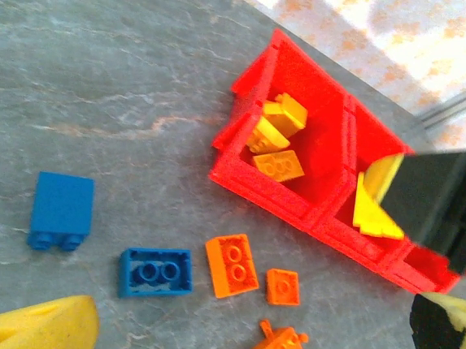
From the image, the width of the orange brick @ (231, 264) is estimated at 1.4 in.
The true length of the blue brick @ (63, 201), not its pixel size, is 1.8 in.
The distance from the camera to the orange brick @ (231, 264) is 10.7 in.
